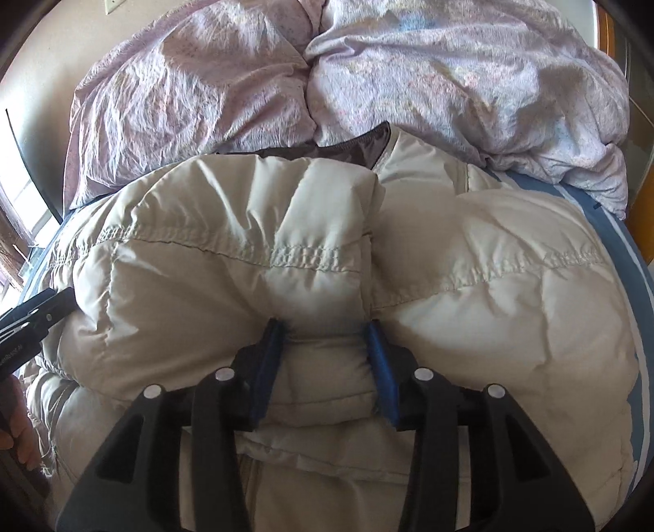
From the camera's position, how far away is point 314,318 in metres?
0.105

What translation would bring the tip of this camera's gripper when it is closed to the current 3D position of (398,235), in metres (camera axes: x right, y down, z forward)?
(0.038, -0.053, 0.001)

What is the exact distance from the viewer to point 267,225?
0.110 metres

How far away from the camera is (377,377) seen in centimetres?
8.9

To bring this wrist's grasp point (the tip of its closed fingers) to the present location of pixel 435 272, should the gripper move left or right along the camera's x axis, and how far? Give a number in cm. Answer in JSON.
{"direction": "right", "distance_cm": 5.3}

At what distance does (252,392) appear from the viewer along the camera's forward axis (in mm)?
69

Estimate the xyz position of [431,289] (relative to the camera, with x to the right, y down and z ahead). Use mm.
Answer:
(51, 11, 114)

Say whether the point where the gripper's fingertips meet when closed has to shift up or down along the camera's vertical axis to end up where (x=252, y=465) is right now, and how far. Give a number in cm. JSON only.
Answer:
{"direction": "down", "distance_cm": 5.5}

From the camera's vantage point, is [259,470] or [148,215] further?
[148,215]

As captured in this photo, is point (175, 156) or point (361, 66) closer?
point (361, 66)

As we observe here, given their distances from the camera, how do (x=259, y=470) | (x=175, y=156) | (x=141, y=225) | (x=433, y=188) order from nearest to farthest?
(x=259, y=470) → (x=141, y=225) → (x=433, y=188) → (x=175, y=156)

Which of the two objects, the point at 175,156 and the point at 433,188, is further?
the point at 175,156

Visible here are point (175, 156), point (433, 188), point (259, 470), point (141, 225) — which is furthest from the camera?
point (175, 156)

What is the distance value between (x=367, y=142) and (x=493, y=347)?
0.219 m

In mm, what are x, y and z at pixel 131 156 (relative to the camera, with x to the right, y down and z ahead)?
(-286, -161, 259)

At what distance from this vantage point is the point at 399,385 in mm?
72

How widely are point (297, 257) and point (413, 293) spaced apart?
0.058 m

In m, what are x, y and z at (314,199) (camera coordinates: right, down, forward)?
(-0.005, -0.030, 0.110)

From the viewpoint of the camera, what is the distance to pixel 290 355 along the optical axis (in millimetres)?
104

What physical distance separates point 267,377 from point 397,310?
67 millimetres

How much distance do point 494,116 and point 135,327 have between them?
367 mm

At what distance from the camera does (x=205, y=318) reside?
0.330ft

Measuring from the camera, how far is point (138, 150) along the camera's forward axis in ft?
0.832

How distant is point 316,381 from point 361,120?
0.255 metres

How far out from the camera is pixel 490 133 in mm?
219

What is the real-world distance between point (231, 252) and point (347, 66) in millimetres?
256

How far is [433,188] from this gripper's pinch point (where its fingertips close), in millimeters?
141
